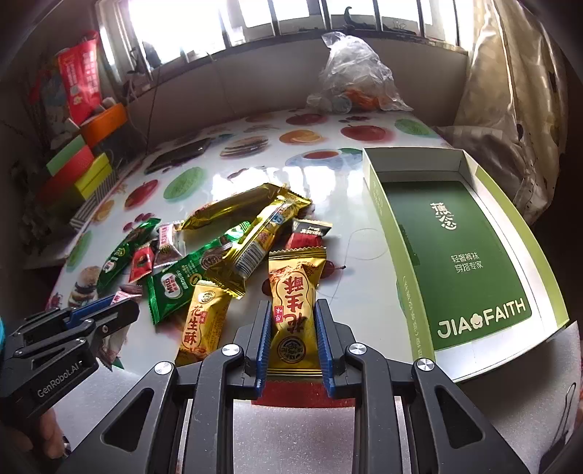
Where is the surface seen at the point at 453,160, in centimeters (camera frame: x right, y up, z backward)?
(21.6, 11.5, -22.3)

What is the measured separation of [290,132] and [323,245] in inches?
11.48

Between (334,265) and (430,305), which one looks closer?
(430,305)

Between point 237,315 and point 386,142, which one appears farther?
point 386,142

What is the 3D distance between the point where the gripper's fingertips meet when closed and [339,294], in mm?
52

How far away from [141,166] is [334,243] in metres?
0.57

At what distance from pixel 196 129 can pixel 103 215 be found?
0.38 meters

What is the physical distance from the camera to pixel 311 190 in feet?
0.84

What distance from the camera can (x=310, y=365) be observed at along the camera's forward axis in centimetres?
9.8

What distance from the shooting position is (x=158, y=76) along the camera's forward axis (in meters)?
0.45

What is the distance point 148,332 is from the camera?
0.562 ft

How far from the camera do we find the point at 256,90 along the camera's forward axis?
508mm

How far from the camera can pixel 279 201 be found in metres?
0.22

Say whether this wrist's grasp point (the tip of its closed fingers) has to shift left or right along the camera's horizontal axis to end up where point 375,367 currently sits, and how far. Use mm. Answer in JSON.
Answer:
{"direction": "right", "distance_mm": 28}

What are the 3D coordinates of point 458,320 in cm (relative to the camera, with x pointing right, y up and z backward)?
(12.7, -5.4, -12.7)

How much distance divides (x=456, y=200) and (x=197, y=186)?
0.36 metres

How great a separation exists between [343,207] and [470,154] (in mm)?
497

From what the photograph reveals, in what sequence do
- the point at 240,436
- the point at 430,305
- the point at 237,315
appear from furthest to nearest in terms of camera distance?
the point at 237,315, the point at 430,305, the point at 240,436

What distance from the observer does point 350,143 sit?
0.33 metres

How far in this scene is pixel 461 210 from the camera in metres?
0.19

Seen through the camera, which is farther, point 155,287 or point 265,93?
point 265,93

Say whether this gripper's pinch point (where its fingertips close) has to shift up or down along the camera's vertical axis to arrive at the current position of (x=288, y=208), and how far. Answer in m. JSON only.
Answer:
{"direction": "up", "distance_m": 0.075}

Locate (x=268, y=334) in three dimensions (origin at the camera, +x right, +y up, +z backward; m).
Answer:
(-0.010, -0.039, -0.096)

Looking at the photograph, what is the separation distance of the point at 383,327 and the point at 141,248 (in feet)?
0.86

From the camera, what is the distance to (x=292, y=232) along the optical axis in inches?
7.94

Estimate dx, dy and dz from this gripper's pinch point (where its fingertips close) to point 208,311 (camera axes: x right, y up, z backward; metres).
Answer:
(-0.061, -0.010, -0.023)

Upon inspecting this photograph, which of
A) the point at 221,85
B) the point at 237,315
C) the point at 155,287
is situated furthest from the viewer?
the point at 221,85
